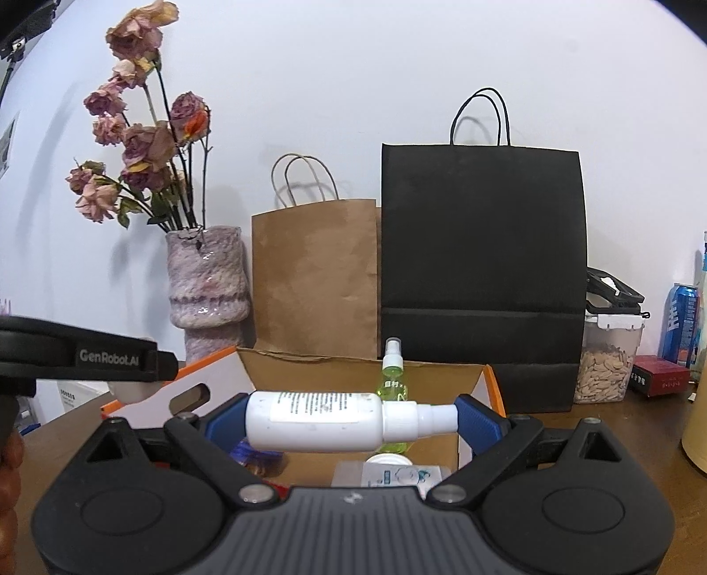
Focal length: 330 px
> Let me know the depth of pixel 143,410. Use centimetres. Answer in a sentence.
From where the picture was taken, pixel 143,410 is about 26.9 cm away.
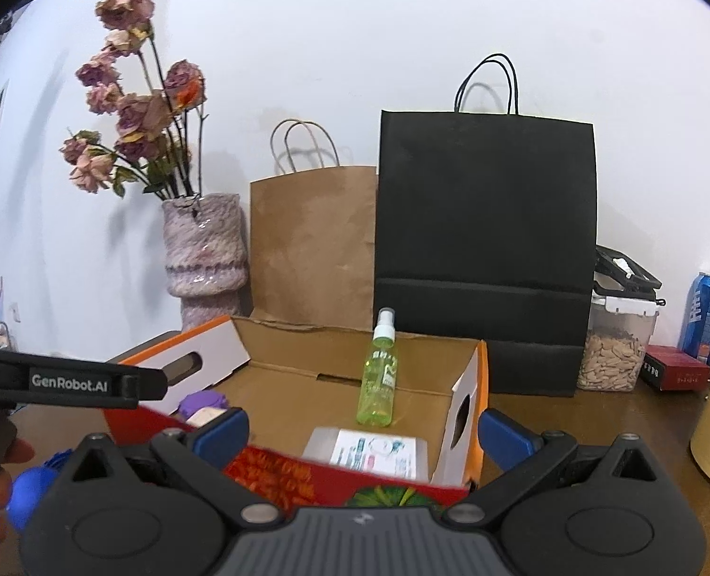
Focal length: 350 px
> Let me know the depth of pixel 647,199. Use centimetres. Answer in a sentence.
From where the picture was taken, pixel 647,199 is about 38.1 cm away.
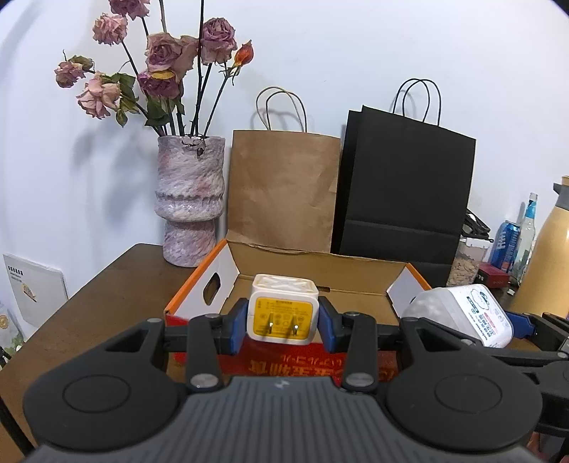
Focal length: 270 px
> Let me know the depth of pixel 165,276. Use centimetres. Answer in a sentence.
From where the picture was taken, pixel 165,276 is about 43.7 cm away.
